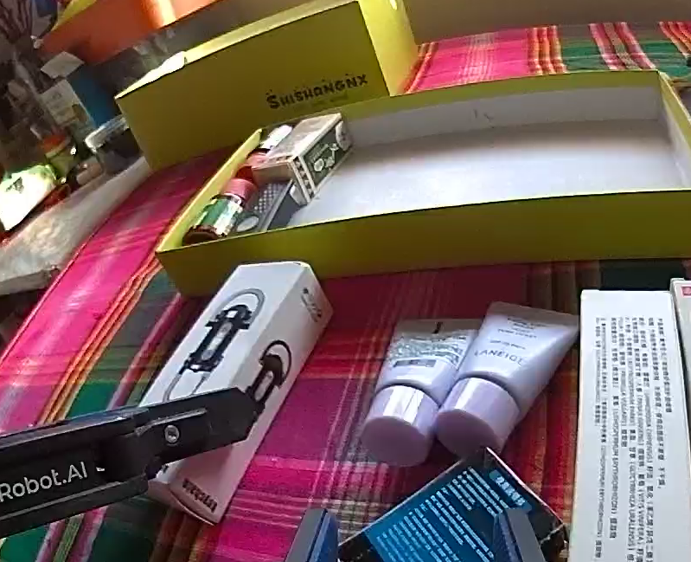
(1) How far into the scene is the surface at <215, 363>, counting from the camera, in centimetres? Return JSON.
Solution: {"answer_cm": 19.5}
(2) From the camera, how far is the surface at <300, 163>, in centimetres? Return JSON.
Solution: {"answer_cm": 31.8}
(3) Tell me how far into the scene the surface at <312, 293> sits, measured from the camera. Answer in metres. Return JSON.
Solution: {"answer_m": 0.223}
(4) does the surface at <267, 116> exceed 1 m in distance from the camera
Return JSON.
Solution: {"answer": false}
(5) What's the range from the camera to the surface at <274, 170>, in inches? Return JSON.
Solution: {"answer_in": 12.5}
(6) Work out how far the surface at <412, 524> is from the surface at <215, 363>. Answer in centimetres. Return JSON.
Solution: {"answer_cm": 9.8}
